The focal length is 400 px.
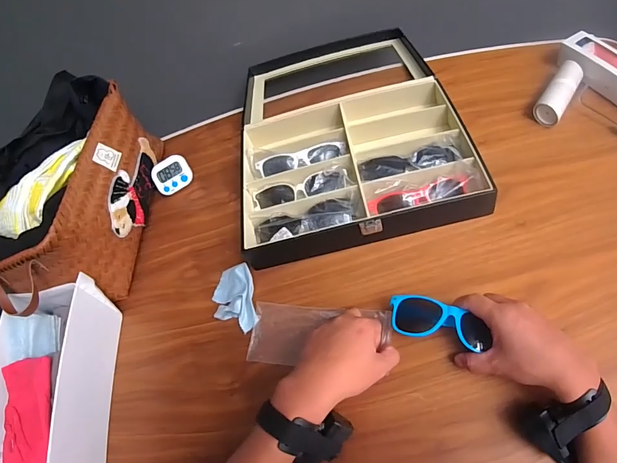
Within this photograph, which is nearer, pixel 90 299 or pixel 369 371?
pixel 369 371

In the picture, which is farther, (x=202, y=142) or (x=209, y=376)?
(x=202, y=142)

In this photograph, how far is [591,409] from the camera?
258 mm

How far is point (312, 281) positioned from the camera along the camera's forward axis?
1.665ft

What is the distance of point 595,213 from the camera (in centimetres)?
43.2

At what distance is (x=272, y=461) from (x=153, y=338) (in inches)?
11.72

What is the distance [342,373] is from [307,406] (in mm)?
46

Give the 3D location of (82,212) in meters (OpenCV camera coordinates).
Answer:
(-0.314, -0.031, 0.488)

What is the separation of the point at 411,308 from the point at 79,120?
60.9 cm

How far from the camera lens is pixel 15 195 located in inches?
18.74

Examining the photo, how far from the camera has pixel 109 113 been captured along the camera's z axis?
1.948 feet

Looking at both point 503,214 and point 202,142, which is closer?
point 503,214

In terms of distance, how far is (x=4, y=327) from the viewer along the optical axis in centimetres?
49.2

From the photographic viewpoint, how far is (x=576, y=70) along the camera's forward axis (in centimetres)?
51.8

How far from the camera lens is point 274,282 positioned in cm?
52.8

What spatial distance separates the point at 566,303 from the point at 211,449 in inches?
18.20

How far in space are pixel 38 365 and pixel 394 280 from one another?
491 millimetres

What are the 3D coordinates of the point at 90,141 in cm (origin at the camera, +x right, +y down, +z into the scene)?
(-33.9, -14.6, 54.2)

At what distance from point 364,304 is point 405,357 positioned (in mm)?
83

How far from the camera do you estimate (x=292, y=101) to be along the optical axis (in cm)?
71.3

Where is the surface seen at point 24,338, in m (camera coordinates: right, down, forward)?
(-0.456, 0.161, 0.497)

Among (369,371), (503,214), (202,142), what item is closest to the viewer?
(369,371)

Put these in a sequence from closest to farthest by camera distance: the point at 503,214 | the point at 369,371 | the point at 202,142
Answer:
the point at 369,371 < the point at 503,214 < the point at 202,142
